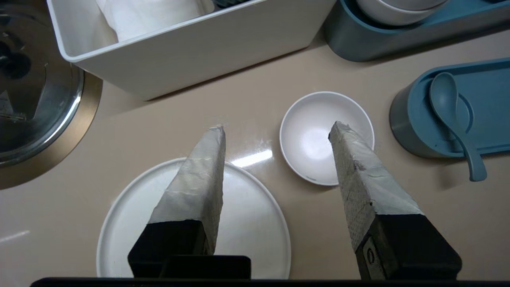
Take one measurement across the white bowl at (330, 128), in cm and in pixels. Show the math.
Physical size ≈ 13.2 cm
Edges: (291, 168), (356, 103)
Apparent size = √((356 - 291)² + (168 - 103)²) = 92 px
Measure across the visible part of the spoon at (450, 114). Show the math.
Physical size ≈ 15.2 cm
Edges: (437, 75), (474, 181)
Apparent size = √((474 - 437)² + (181 - 75)²) = 112 px
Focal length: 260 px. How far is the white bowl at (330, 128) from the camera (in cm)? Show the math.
Depth = focal length · physical size / apparent size = 260 · 13.2 / 92 = 37.3 cm
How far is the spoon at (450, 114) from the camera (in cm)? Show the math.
Depth = focal length · physical size / apparent size = 260 · 15.2 / 112 = 35.3 cm
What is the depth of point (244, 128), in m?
0.411
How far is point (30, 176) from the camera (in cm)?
40.0
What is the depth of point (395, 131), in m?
0.394
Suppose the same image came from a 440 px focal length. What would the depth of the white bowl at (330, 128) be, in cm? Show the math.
Depth = focal length · physical size / apparent size = 440 · 13.2 / 92 = 63.1 cm
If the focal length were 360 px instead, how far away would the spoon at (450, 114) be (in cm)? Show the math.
Depth = focal length · physical size / apparent size = 360 · 15.2 / 112 = 48.9 cm
